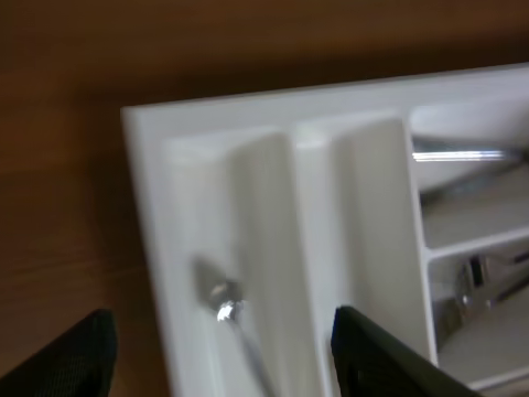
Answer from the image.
[INFO] distance from fingertips to the spoon located at [227, 302]: 6.7 inches
